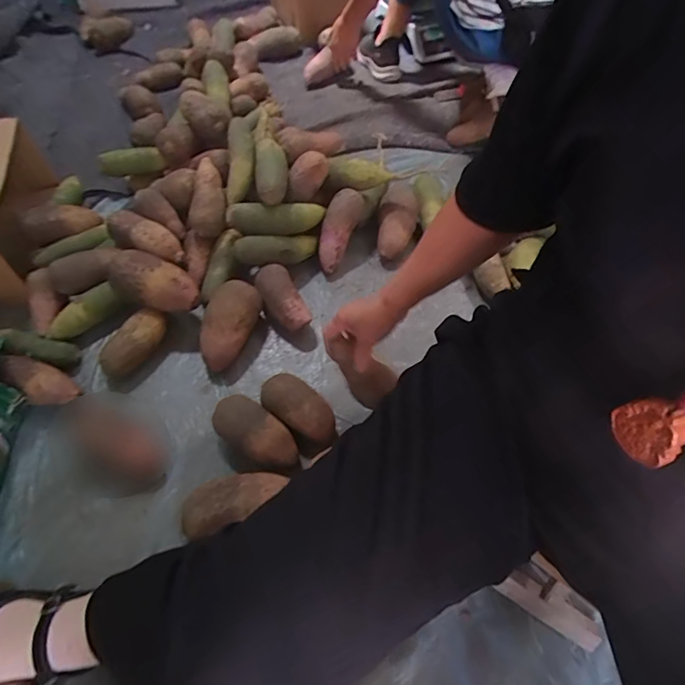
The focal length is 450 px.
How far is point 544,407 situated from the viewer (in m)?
0.331

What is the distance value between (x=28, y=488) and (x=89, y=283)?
0.374 m

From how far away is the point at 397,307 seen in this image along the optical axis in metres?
0.537

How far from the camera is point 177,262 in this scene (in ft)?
2.715

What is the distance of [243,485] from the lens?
602mm

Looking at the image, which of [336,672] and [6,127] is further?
[6,127]

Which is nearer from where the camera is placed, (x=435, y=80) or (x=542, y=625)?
(x=542, y=625)

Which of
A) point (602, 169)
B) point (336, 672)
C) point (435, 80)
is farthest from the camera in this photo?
point (435, 80)

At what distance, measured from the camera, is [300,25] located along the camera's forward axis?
4.810 feet

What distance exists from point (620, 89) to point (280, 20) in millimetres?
1769

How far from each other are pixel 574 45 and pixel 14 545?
822mm

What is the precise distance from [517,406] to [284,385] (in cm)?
41.4

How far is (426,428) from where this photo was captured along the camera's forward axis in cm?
33.5

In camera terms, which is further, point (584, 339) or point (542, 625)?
point (542, 625)

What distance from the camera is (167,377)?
76.9cm

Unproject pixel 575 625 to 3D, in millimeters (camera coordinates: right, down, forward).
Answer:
(292, 355, 559)

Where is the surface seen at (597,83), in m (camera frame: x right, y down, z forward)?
(0.119, -0.121, 0.207)

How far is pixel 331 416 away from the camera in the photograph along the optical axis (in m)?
0.699

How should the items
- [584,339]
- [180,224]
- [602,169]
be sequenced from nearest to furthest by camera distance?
[602,169], [584,339], [180,224]

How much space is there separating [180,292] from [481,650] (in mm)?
693

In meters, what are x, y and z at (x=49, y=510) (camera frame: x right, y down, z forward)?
(-0.421, 0.241, 0.640)

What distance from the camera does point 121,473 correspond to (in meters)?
0.647

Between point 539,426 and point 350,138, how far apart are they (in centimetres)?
102.6
